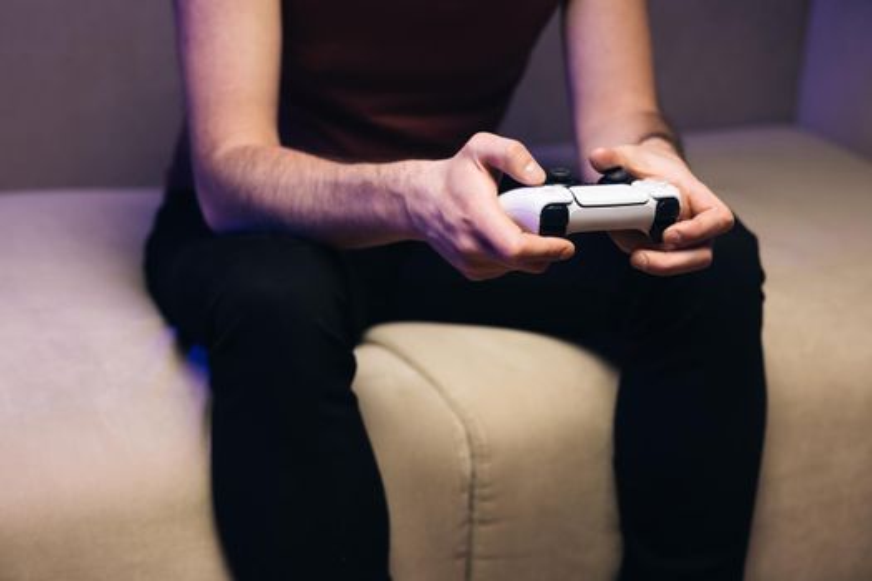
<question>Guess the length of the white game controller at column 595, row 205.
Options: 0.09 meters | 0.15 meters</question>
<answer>0.15 meters</answer>
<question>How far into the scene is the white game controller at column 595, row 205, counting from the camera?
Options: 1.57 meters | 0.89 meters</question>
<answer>1.57 meters</answer>
